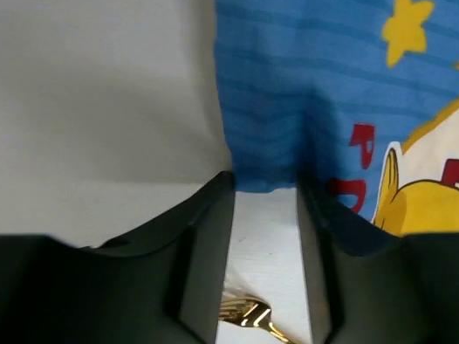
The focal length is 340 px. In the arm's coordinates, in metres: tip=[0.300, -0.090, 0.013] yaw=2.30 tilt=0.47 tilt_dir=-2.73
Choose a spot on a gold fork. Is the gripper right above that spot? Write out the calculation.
Gold fork: pixel (248, 313)
Spot straight below the gripper: (263, 176)
Offset right in the image ≈ -0.010 m
Offset up in the image ≈ -0.095 m
Image right, in the arm's axes = (cos(yaw), sin(yaw)) = (cos(2.30), sin(2.30)) = (-0.666, 0.746)
Image up, in the arm's axes = (-sin(yaw), cos(yaw)) = (-0.746, -0.666)
Move = offset right × image right + offset up × image up = -0.010 × (-0.666, 0.746) + (-0.095) × (-0.746, -0.666) = (0.078, 0.056) m
Goal = tip + move = (0.300, -0.090) + (0.078, 0.056) = (0.378, -0.034) m
Distance to move = √(0.078² + 0.056²) = 0.096 m
Lined up (within 0.02 m)? 0.096 ≥ 0.02, so no
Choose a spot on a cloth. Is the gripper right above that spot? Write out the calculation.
Cloth: pixel (385, 68)
Spot straight below the gripper: (263, 176)
Offset right in the image ≈ 0.048 m
Offset up in the image ≈ 0.047 m
Image right, in the arm's axes = (cos(yaw), sin(yaw)) = (cos(2.30), sin(2.30)) = (-0.666, 0.746)
Image up, in the arm's axes = (-sin(yaw), cos(yaw)) = (-0.746, -0.666)
Move = offset right × image right + offset up × image up = 0.048 × (-0.666, 0.746) + 0.047 × (-0.746, -0.666) = (-0.067, 0.005) m
Goal = tip + move = (0.300, -0.090) + (-0.067, 0.005) = (0.233, -0.085) m
Distance to move = √((-0.067)² + 0.005²) = 0.067 m
Lined up (within 0.02 m)? 0.067 ≥ 0.02, so no
